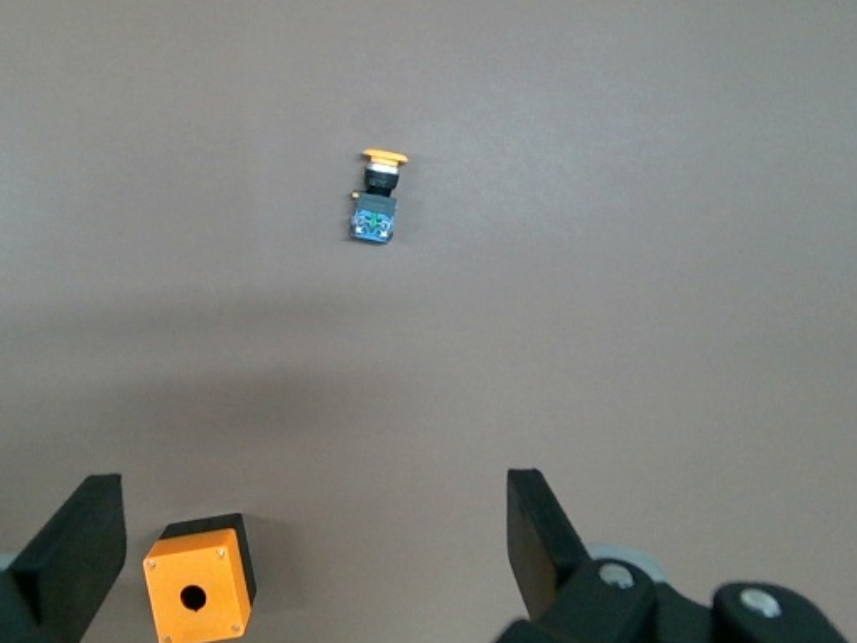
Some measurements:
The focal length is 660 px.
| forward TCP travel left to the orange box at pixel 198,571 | 34.4 cm. |
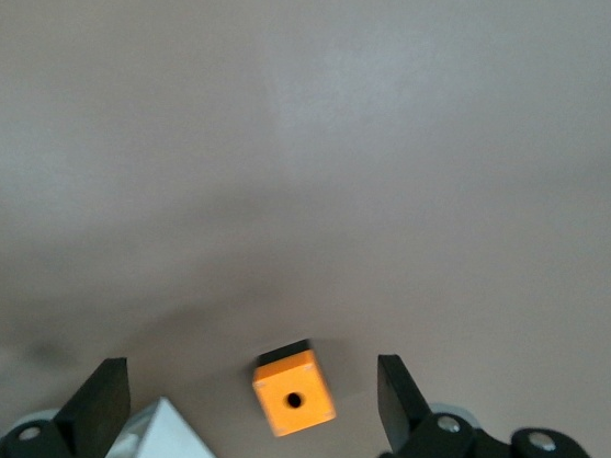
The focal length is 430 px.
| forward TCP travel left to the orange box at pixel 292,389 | 31.2 cm. |
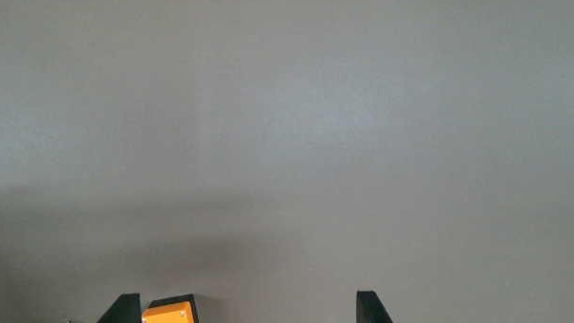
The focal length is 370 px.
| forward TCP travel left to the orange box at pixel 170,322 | 36.1 cm. |
